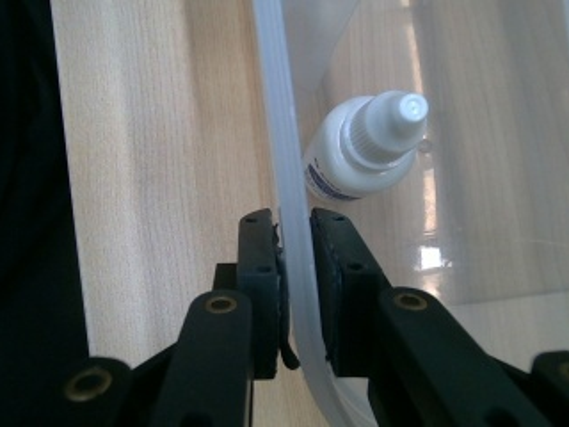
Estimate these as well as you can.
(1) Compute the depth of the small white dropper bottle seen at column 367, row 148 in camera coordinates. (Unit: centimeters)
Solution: Its depth is about 10.3cm.
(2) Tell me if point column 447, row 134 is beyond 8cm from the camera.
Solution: Yes.
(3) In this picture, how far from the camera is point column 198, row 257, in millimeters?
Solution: 167mm.
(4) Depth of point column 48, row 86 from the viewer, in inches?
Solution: About 8.6in from the camera.
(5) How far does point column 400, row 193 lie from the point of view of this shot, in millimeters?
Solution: 176mm from the camera.
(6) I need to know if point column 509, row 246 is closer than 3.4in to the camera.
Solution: No.
